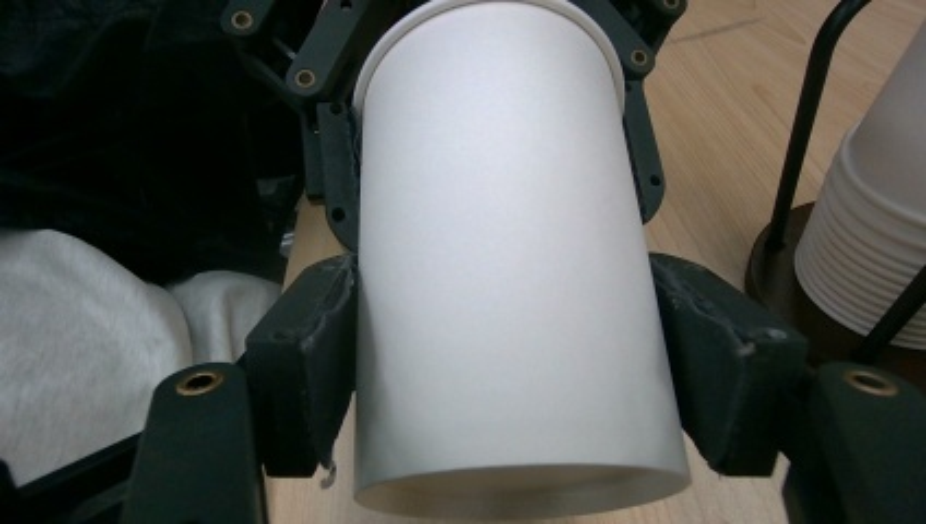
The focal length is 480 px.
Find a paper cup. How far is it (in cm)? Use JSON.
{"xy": [518, 418], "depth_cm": 6.2}
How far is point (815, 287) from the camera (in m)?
0.206
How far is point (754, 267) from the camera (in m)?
0.229
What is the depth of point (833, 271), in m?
0.192
